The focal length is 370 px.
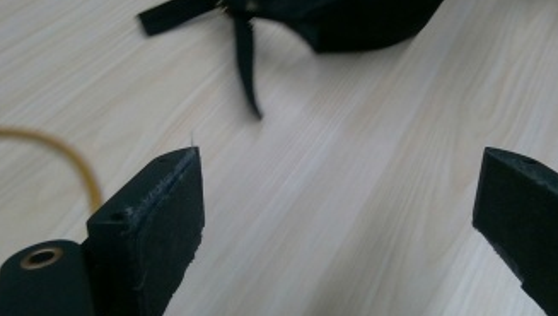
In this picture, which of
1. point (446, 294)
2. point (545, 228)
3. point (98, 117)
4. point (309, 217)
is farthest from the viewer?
point (98, 117)

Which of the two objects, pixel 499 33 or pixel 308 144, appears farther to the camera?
pixel 499 33

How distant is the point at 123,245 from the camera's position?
6.7 centimetres

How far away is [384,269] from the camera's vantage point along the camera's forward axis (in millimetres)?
166

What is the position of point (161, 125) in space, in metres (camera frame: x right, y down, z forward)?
(-0.068, -0.019, 0.219)

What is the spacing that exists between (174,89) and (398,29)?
0.476 feet

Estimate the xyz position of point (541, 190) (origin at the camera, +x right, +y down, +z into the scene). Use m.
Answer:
(0.054, 0.007, 0.071)

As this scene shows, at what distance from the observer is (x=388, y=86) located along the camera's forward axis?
22.4 centimetres

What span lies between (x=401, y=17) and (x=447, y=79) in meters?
0.049

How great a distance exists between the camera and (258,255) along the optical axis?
17.5 centimetres

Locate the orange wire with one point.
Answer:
[21, 132]

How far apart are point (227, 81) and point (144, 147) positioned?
0.211ft

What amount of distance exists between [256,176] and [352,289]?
2.89 inches

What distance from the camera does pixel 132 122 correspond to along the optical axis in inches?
8.76

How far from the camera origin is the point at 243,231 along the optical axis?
0.595 ft

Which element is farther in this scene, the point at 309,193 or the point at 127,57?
the point at 127,57

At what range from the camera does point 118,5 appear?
284 millimetres

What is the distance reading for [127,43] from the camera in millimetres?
260
